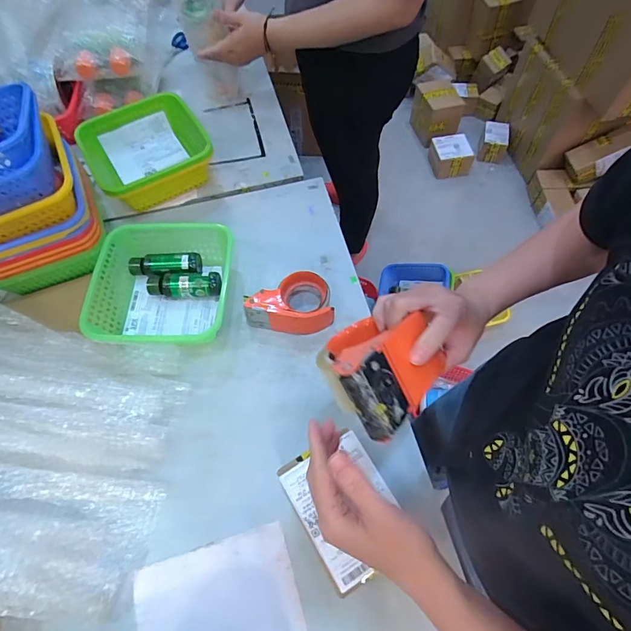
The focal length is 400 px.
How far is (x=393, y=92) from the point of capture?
1009 mm

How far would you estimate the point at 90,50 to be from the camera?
0.826 m

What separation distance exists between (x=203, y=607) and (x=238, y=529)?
0.097 metres

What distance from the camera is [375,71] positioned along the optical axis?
0.914 metres

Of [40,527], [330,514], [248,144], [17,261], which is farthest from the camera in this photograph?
[248,144]

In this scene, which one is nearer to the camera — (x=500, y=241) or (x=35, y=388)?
(x=35, y=388)

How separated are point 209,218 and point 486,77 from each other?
190.2cm

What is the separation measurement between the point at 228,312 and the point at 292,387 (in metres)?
0.182

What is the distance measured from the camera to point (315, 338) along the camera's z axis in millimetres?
690

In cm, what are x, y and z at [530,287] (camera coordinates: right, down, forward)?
(22.0, -2.9, 41.3)

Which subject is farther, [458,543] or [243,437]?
[243,437]

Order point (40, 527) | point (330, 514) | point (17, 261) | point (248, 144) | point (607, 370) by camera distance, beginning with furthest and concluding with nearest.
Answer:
1. point (248, 144)
2. point (17, 261)
3. point (40, 527)
4. point (330, 514)
5. point (607, 370)

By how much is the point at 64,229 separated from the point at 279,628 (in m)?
0.650

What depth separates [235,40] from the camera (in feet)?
2.554

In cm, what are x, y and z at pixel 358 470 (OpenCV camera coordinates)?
(2.9, 10.7, 27.9)

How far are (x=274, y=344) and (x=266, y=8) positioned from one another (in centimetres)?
97.5

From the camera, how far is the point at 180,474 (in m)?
0.595

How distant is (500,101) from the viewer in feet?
6.422

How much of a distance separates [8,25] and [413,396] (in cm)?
108.6

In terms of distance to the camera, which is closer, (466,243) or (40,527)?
(40,527)

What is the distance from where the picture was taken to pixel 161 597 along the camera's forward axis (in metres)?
0.528

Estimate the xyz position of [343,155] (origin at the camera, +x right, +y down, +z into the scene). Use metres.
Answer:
(0.083, -0.482, 1.220)

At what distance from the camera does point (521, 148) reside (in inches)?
71.52
